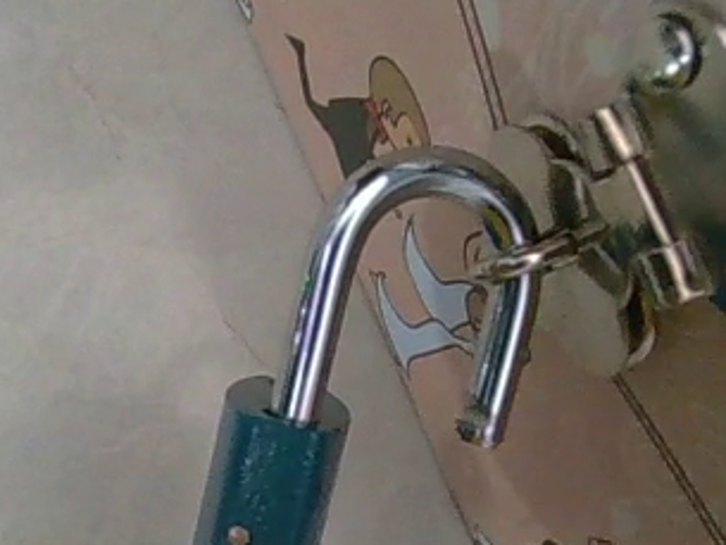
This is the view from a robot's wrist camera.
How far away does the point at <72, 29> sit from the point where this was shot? 13.2 centimetres
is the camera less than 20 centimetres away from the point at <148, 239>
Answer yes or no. yes
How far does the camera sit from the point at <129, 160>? 13.1 centimetres
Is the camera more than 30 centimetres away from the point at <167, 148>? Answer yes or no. no
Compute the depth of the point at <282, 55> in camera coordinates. 12.9 centimetres
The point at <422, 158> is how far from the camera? 7.4 centimetres
